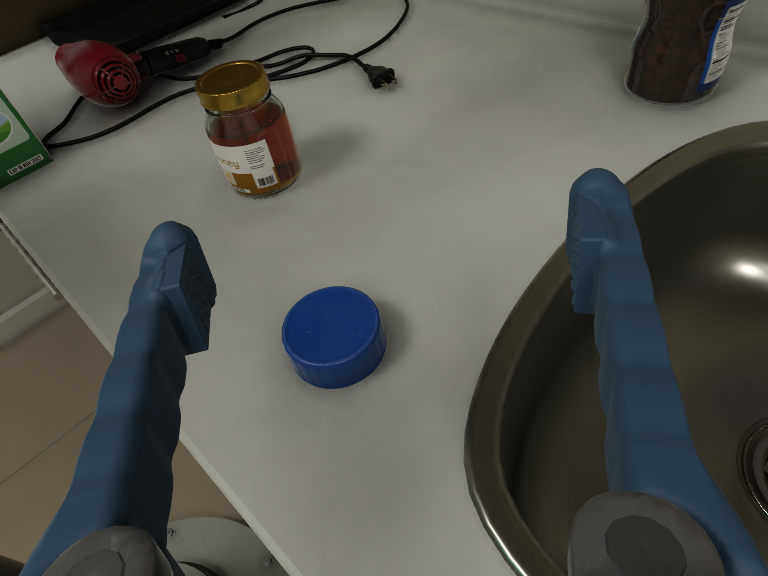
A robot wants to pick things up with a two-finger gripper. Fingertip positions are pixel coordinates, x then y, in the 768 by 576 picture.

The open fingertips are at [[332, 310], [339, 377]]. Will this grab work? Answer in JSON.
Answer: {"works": false, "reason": "too_narrow"}

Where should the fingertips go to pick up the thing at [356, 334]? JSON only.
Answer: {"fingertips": [[275, 364], [397, 319]]}

